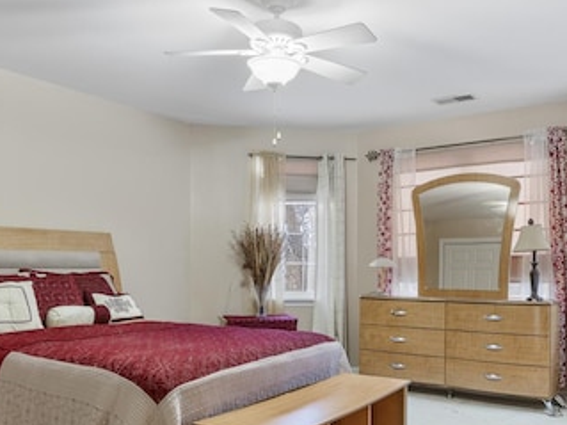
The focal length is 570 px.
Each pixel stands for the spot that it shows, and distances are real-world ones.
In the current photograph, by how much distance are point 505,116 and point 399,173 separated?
1070 mm

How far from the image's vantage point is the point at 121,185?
5034mm

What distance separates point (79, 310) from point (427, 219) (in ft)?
10.3

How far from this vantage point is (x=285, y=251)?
5.76 metres

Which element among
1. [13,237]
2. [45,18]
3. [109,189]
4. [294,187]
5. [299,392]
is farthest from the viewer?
[294,187]

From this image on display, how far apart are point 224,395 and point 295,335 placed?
2.97 ft

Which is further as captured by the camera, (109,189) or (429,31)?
(109,189)

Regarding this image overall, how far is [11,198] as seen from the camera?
4231 millimetres

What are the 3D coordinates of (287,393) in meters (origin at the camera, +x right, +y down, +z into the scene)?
(0.02, 0.88, 2.68)

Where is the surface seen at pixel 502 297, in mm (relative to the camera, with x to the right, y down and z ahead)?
(1825, 720, 4685)

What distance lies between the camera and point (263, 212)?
565 centimetres

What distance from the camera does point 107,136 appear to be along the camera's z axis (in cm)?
496

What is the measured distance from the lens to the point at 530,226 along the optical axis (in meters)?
4.57

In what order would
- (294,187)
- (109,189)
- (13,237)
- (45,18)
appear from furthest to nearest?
1. (294,187)
2. (109,189)
3. (13,237)
4. (45,18)

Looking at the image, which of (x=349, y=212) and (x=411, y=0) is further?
(x=349, y=212)

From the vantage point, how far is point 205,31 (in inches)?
138

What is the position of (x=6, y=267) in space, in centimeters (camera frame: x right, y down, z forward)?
(-194, 40, 400)

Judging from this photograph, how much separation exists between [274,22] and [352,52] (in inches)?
45.3

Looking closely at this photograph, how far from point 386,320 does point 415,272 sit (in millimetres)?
730

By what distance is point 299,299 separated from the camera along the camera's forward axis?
228 inches

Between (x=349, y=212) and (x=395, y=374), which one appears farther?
(x=349, y=212)

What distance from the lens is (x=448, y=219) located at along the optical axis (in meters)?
5.16

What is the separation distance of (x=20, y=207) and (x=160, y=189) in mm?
1389
